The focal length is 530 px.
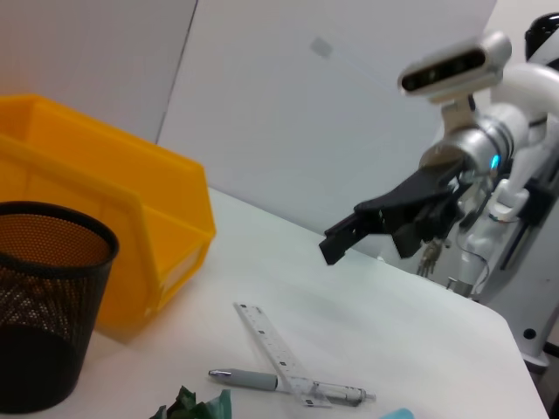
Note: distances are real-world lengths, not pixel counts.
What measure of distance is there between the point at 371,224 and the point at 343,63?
43.0 centimetres

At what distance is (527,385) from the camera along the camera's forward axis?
613 millimetres

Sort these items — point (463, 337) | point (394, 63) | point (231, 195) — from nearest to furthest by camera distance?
1. point (463, 337)
2. point (394, 63)
3. point (231, 195)

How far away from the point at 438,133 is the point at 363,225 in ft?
1.410

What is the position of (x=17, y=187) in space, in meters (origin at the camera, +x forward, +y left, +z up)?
(0.403, 0.191, 0.018)

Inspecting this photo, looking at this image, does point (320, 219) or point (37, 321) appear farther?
point (320, 219)

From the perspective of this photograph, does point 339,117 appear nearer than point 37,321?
No

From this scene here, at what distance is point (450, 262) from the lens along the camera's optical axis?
2404 millimetres

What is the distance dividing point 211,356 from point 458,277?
162.9cm

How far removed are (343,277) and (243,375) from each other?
32.2cm

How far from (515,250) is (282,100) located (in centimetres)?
144.9

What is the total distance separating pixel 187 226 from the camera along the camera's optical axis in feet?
1.699

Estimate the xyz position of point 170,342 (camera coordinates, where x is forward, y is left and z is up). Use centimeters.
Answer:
(44.1, 8.5, -10.9)

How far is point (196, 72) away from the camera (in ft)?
2.679

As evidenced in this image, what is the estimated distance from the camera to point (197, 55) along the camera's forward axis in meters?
0.809

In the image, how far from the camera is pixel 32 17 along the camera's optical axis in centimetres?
47.7

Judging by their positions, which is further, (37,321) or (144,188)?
(144,188)

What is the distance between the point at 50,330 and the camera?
0.312 m

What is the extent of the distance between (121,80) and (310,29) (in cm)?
28.2

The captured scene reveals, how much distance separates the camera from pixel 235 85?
0.813 m

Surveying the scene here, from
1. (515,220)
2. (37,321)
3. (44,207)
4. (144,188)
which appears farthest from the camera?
(515,220)

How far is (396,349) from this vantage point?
57.7 centimetres

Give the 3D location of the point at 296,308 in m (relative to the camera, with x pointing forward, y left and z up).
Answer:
(0.581, -0.025, -0.106)
